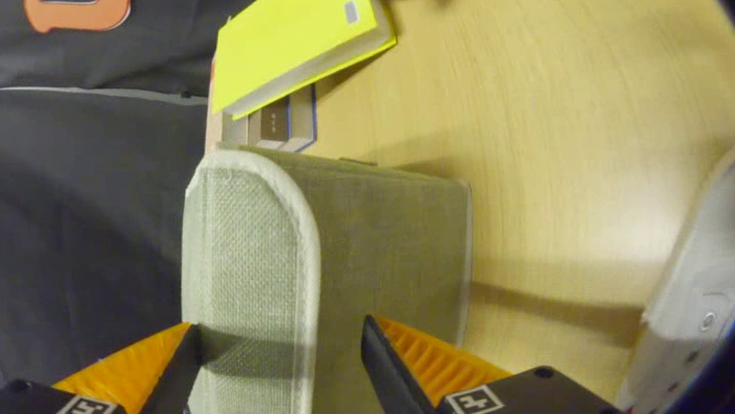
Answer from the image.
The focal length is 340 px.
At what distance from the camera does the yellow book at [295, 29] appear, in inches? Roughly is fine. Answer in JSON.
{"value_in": 13}

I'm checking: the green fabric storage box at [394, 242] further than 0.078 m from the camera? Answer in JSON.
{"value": true}

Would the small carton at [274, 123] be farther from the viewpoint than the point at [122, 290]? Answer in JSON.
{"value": false}

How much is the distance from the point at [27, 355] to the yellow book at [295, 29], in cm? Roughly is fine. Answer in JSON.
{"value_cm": 126}

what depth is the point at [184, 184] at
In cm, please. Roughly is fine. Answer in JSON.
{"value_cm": 84}

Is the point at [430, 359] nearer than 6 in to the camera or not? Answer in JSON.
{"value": true}

